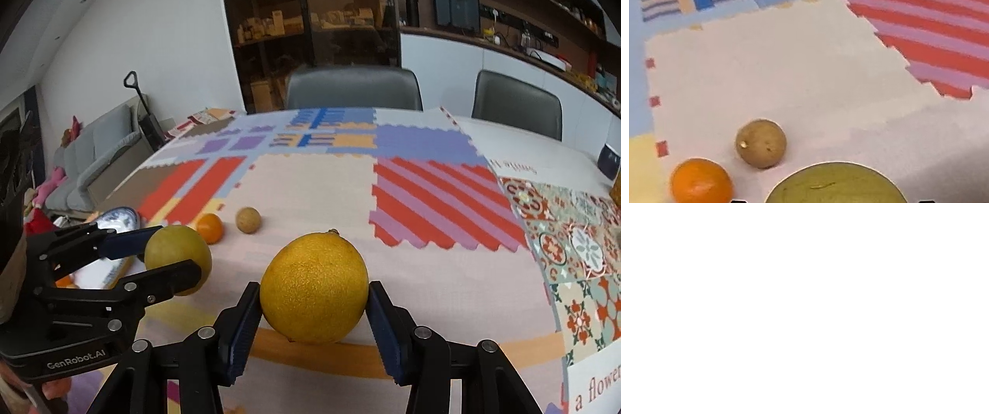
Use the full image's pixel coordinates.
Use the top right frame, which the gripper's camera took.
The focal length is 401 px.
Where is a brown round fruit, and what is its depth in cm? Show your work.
Position in the image: (760, 143)
Edges: (744, 126), (780, 162)
Size in the image = √((780 - 744)² + (162 - 126)²) = 51 px
Actual size ≈ 2.9 cm
Distance from the camera = focal length × actual size / size in the image = 401 × 2.9 / 51 = 22.8 cm
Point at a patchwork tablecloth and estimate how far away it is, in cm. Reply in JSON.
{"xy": [772, 70], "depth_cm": 30.3}
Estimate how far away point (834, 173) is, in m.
0.112
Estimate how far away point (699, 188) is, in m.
0.192
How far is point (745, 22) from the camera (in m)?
0.354
